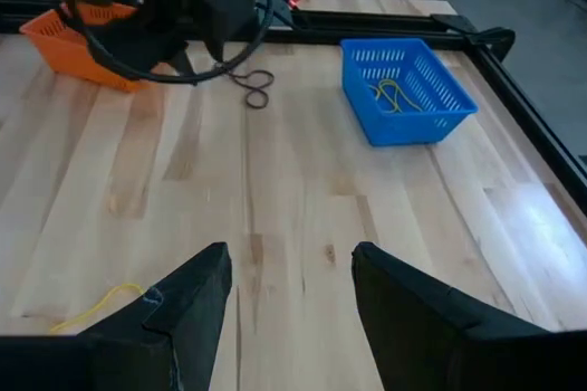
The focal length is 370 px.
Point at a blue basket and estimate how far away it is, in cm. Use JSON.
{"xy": [400, 60], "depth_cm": 48.8}
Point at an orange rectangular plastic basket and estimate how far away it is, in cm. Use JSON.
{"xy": [59, 43], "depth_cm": 42.4}
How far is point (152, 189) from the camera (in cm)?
36.1
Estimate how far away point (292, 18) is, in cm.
56.2
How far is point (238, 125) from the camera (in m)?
0.429
